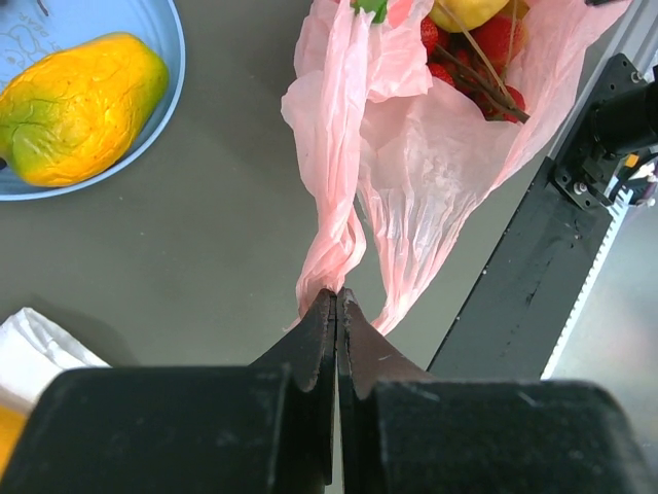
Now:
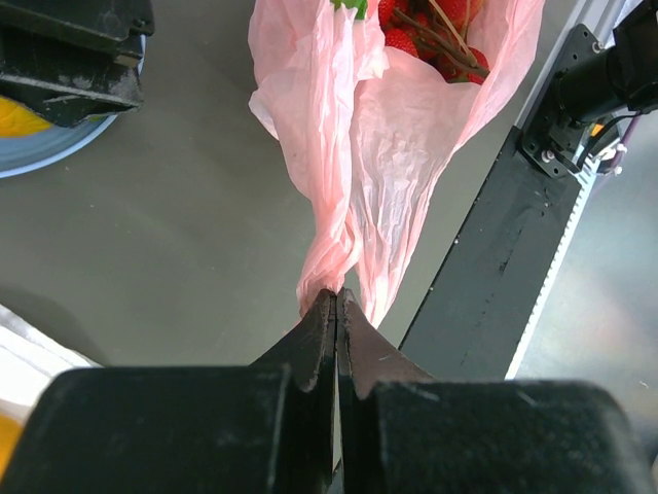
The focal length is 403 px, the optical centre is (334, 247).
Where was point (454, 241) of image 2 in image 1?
[483, 271]
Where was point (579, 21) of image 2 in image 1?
[618, 50]
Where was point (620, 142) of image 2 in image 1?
[653, 173]
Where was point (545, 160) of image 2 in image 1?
[577, 192]
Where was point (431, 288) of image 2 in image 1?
[457, 318]
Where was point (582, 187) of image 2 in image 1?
[613, 219]
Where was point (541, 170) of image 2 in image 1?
[572, 202]
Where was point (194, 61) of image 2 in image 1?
[241, 92]
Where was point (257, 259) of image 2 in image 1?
[292, 286]
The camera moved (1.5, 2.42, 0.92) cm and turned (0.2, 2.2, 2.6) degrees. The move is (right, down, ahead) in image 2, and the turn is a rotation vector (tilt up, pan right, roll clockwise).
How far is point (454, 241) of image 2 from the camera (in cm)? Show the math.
Same point in image 1: (483, 271)
Lens distortion: small
Corrected for the turn = (483, 271) rotated by (-0.2, -2.2, -2.6) degrees = (467, 266)
Parallax in y = 266 − 241 = 25 px
Pixels from centre = 266 − 247 = 19 px
Depth = (focal length × move down − pixels from centre × move ahead) / parallax = (403 × 2.42 − 19 × 0.92) / 25 = (975.26 − 17.48) / 25 = 957.78 / 25 = 38.3 cm
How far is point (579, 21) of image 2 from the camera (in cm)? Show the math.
Same point in image 1: (618, 50)
Lens distortion: small
Corrected for the turn = (618, 50) rotated by (-0.2, -2.2, -2.6) degrees = (586, 45)
Parallax in y = 45 − 21 = 24 px
Pixels from centre = 45 − 247 = -202 px
Depth = (focal length × move down − pixels from centre × move ahead) / parallax = (403 × 2.42 − (-202) × 0.92) / 24 = (975.26 − (-185.84)) / 24 = 1161.1 / 24 = 48.4 cm
